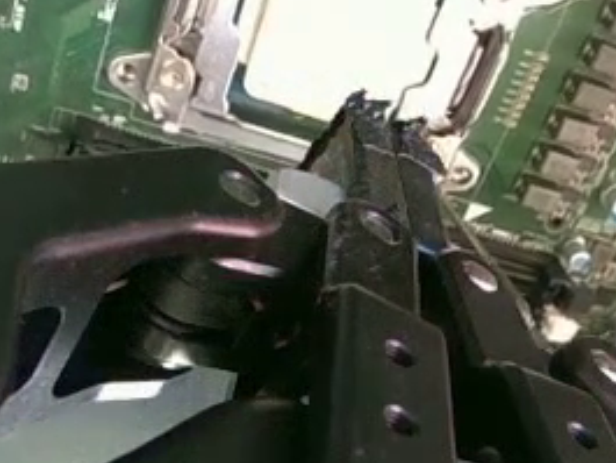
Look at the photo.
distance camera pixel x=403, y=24 0.223 meters
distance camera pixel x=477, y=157 0.251 meters
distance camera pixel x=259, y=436 0.083 meters
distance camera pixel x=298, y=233 0.118 meters
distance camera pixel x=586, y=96 0.237 meters
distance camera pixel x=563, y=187 0.252 meters
